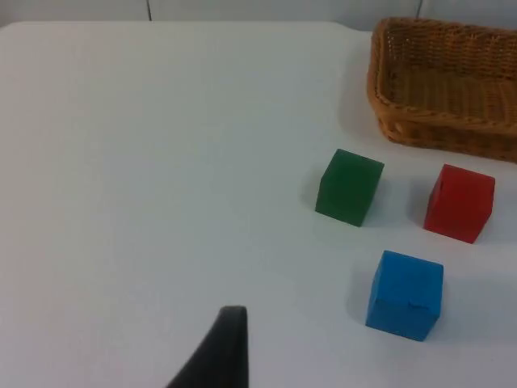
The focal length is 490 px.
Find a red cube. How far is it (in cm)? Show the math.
Location: (462, 196)
Edges: (451, 237), (470, 171)
Span in the image = sqrt((470 - 451)^2 + (237 - 171)^2) = 69 px
Actual span ≈ 6.6 cm
Distance = focal length * actual span / span in the image = 490 * 6.6 / 69 = 46.9 cm
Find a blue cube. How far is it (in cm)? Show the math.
Location: (405, 305)
Edges: (397, 334), (416, 258)
Span in the image = sqrt((416 - 397)^2 + (334 - 258)^2) = 78 px
Actual span ≈ 6.6 cm
Distance = focal length * actual span / span in the image = 490 * 6.6 / 78 = 41.5 cm
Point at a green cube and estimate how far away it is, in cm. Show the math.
Location: (350, 178)
Edges: (337, 219), (358, 155)
Span in the image = sqrt((358 - 337)^2 + (219 - 155)^2) = 67 px
Actual span ≈ 6.7 cm
Distance = focal length * actual span / span in the image = 490 * 6.7 / 67 = 49.0 cm
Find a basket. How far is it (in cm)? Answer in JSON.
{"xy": [442, 78], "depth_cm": 64.5}
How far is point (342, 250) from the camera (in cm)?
47.9
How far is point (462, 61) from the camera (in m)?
0.64
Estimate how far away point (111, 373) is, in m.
0.40
